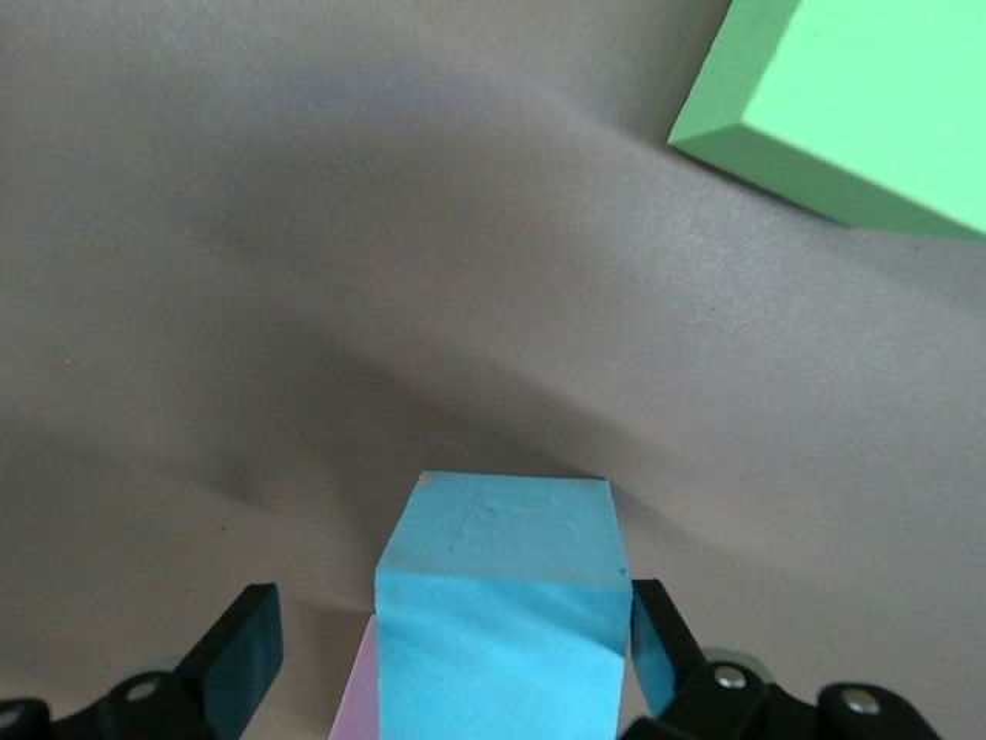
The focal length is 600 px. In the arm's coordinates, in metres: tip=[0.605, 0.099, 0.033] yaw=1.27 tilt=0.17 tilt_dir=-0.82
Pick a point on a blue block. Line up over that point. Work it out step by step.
Blue block: at (504, 594)
Spot straight below the gripper: (457, 589)
Offset right in the picture ≈ 0.015 m
Offset up in the picture ≈ 0.017 m
Picture right, in the arm's axes = (cos(yaw), sin(yaw)) = (cos(1.27), sin(1.27)) = (0.296, 0.955)
Picture up, in the arm's axes = (-sin(yaw), cos(yaw)) = (-0.955, 0.296)
Move = offset right × picture right + offset up × picture up = 0.015 × (0.296, 0.955) + 0.017 × (-0.955, 0.296) = (-0.012, 0.019) m
Goal = tip + move = (0.605, 0.099) + (-0.012, 0.019) = (0.593, 0.118) m
Length of the move = √((-0.012)² + 0.019²) = 0.022 m
Lined up to begin with (within 0.02 m)? 0.022 ≥ 0.02, so no
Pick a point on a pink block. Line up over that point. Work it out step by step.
Pink block: at (358, 717)
Spot straight below the gripper: (457, 589)
Offset right in the picture ≈ -0.036 m
Offset up in the picture ≈ -0.060 m
Picture right, in the arm's axes = (cos(yaw), sin(yaw)) = (cos(1.27), sin(1.27)) = (0.296, 0.955)
Picture up, in the arm's axes = (-sin(yaw), cos(yaw)) = (-0.955, 0.296)
Move = offset right × picture right + offset up × picture up = -0.036 × (0.296, 0.955) + (-0.060) × (-0.955, 0.296) = (0.047, -0.052) m
Goal = tip + move = (0.605, 0.099) + (0.047, -0.052) = (0.652, 0.047) m
Length of the move = √(0.047² + (-0.052)²) = 0.070 m
Lined up to begin with (within 0.02 m)? 0.070 ≥ 0.02, so no
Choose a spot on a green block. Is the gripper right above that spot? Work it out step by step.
Green block: at (843, 107)
Spot straight below the gripper: (457, 589)
Offset right in the picture ≈ 0.075 m
Offset up in the picture ≈ 0.117 m
Picture right, in the arm's axes = (cos(yaw), sin(yaw)) = (cos(1.27), sin(1.27)) = (0.296, 0.955)
Picture up, in the arm's axes = (-sin(yaw), cos(yaw)) = (-0.955, 0.296)
Move = offset right × picture right + offset up × picture up = 0.075 × (0.296, 0.955) + 0.117 × (-0.955, 0.296) = (-0.090, 0.106) m
Goal = tip + move = (0.605, 0.099) + (-0.090, 0.106) = (0.515, 0.205) m
Length of the move = √((-0.090)² + 0.106²) = 0.139 m
Lined up (within 0.02 m)? 0.139 ≥ 0.02, so no
